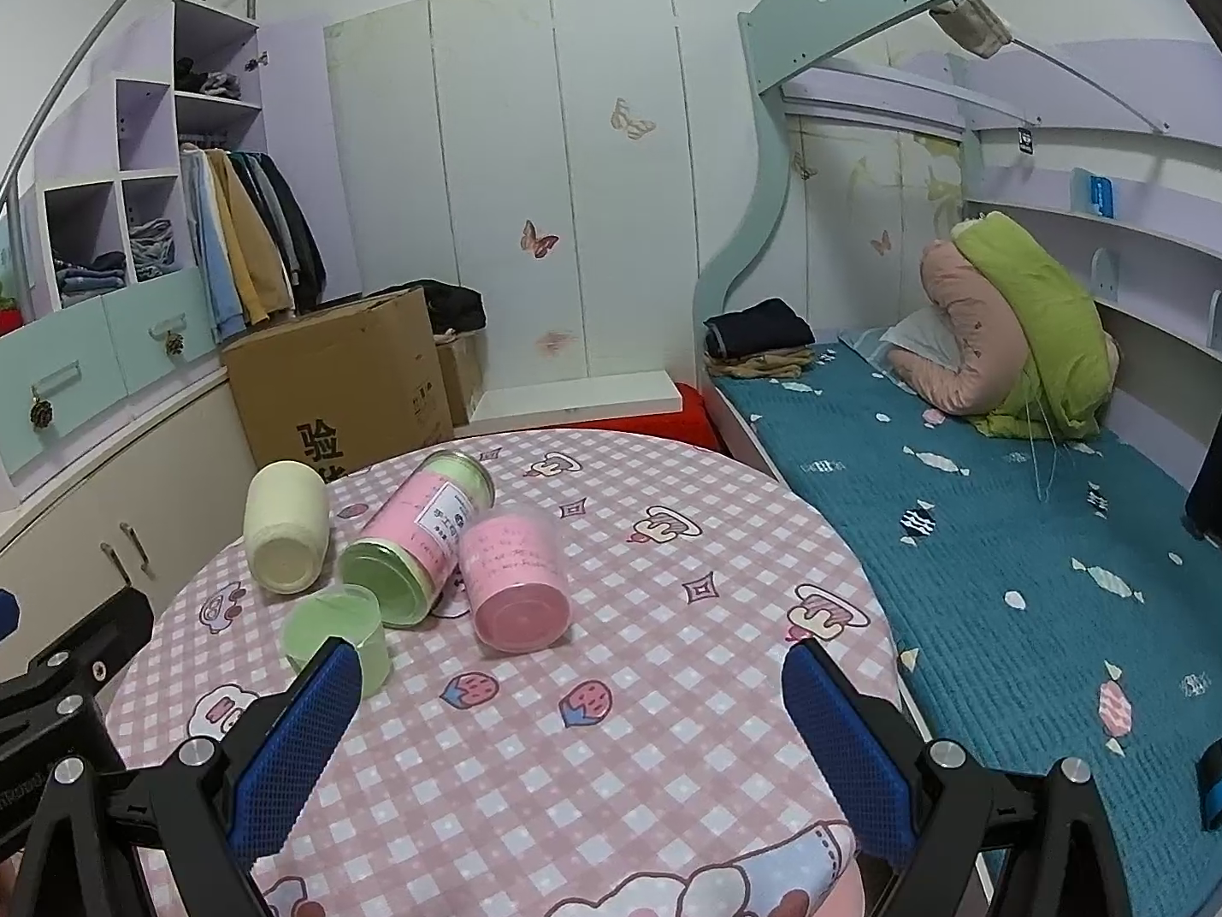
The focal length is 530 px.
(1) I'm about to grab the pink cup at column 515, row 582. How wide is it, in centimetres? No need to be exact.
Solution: 6 cm
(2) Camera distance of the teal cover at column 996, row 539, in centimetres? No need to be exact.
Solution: 70 cm
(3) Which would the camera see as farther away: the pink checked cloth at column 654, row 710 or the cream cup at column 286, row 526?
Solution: The cream cup
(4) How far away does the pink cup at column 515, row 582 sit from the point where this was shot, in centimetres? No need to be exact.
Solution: 28 cm
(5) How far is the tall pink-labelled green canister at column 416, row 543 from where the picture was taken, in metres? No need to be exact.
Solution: 0.32 m
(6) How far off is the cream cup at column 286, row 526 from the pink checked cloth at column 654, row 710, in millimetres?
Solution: 284 mm
